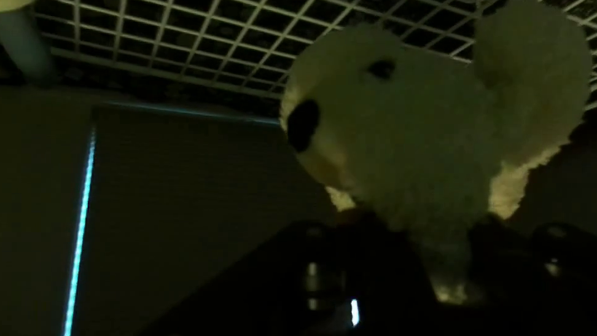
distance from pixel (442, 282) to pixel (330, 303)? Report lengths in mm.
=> 31 millimetres
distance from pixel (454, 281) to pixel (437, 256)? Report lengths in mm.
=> 7 millimetres
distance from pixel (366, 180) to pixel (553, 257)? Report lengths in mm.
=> 52 millimetres
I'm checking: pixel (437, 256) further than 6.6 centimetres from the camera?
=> Yep.
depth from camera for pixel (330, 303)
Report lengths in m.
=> That's 0.124 metres.
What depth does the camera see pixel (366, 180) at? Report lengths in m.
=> Depth: 0.129 metres.
